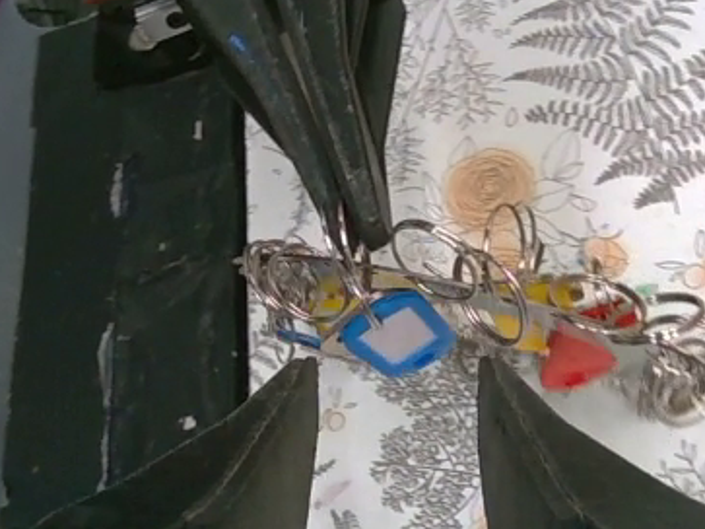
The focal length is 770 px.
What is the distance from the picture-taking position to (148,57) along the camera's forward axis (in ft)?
1.379

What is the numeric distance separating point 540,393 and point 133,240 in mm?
212

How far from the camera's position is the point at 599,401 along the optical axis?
0.278 m

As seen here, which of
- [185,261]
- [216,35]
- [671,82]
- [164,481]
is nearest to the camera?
[164,481]

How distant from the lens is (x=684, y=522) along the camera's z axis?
0.228 feet

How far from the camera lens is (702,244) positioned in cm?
28.6

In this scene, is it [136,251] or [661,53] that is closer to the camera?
[661,53]

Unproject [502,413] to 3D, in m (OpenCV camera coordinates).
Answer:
(0.022, 0.022, 0.113)

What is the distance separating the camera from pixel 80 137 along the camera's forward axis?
0.421 meters

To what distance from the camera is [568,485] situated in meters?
0.083

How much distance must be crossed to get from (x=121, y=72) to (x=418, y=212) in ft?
0.646

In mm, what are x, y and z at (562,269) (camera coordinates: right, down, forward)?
(84, 2, 302)

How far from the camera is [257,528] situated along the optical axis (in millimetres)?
89

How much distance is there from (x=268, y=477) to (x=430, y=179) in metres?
0.254

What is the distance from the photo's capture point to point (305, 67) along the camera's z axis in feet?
0.523

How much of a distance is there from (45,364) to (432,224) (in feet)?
0.647

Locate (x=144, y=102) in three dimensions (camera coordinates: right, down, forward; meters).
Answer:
(-0.110, -0.086, 0.414)

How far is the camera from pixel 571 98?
32.7 centimetres

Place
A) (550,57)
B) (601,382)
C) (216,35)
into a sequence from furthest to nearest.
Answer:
(550,57)
(601,382)
(216,35)

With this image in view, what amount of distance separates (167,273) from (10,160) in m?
0.135

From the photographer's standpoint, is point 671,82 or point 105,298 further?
point 105,298

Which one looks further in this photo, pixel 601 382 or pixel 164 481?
pixel 601 382
